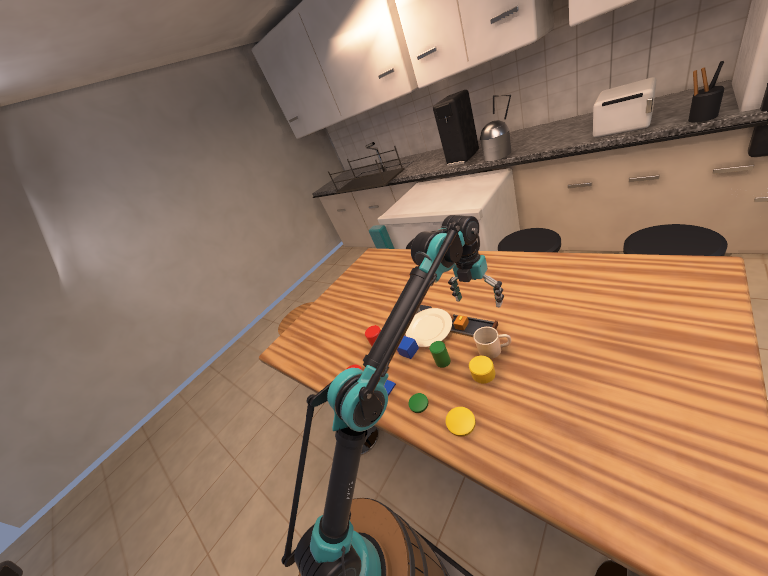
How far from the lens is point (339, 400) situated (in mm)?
630

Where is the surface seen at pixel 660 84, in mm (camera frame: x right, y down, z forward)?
(2035, -1498, 2157)

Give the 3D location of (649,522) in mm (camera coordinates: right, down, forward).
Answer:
(524, 462, 578)

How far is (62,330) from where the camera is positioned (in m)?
2.619

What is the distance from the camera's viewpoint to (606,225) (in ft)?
7.733

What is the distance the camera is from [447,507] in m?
1.520

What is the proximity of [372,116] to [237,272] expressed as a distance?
2584 mm

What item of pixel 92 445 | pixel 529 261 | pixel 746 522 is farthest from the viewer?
pixel 92 445

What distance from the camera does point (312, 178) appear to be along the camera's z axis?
437.2 centimetres

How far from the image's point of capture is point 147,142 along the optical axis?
114.97 inches

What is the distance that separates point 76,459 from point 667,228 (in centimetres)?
493.0

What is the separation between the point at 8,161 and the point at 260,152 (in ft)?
6.994

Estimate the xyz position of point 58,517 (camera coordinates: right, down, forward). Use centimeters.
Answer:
(-275.2, 194.0, 247.8)

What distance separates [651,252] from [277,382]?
286.9 cm

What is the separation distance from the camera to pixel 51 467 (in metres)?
2.656

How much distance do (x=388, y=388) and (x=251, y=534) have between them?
5.199 ft

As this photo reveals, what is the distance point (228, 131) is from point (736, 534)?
446.3 cm

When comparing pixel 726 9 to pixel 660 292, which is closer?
pixel 660 292

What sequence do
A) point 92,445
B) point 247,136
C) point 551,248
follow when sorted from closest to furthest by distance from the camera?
point 551,248, point 92,445, point 247,136

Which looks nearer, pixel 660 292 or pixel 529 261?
pixel 660 292

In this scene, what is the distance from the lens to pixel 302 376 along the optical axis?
1279mm

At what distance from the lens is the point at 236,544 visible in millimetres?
1769

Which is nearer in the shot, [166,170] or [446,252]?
[446,252]
